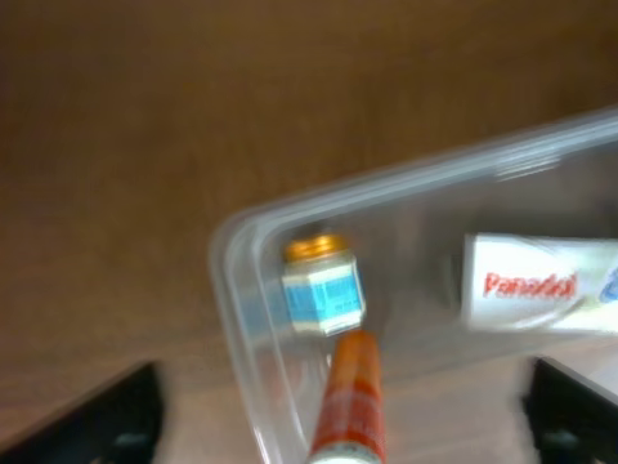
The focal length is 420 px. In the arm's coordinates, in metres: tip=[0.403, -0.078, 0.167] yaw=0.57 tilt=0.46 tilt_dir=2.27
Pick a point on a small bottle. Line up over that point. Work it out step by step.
Small bottle: pixel (319, 279)
Spot straight below the gripper: (363, 295)
Gap right in the picture ≈ -0.023 m
Gap up in the picture ≈ 0.009 m
Picture right, in the arm's axes = (cos(yaw), sin(yaw)) = (cos(0.57), sin(0.57)) = (0.842, 0.540)
Picture up, in the arm's axes = (-sin(yaw), cos(yaw)) = (-0.540, 0.842)
Move = gap right × picture right + gap up × picture up = -0.023 × (0.842, 0.540) + 0.009 × (-0.540, 0.842) = (-0.024, -0.005) m
New position = tip + move = (0.403, -0.078) + (-0.024, -0.005) = (0.379, -0.083) m
Distance to move = √((-0.024)² + (-0.005)²) = 0.025 m
Lined up to begin with (within 0.02 m)? 0.025 ≥ 0.02, so no
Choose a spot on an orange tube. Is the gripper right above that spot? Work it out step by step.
Orange tube: pixel (349, 438)
Spot straight below the gripper: (363, 295)
Gap right in the picture ≈ -0.002 m
Gap up in the picture ≈ -0.034 m
Picture right, in the arm's axes = (cos(yaw), sin(yaw)) = (cos(0.57), sin(0.57)) = (0.842, 0.540)
Picture up, in the arm's axes = (-sin(yaw), cos(yaw)) = (-0.540, 0.842)
Move = gap right × picture right + gap up × picture up = -0.002 × (0.842, 0.540) + (-0.034) × (-0.540, 0.842) = (0.017, -0.030) m
New position = tip + move = (0.403, -0.078) + (0.017, -0.030) = (0.420, -0.108) m
Distance to move = √(0.017² + (-0.030)²) = 0.034 m
Lined up (within 0.02 m)? 0.034 ≥ 0.02, so no
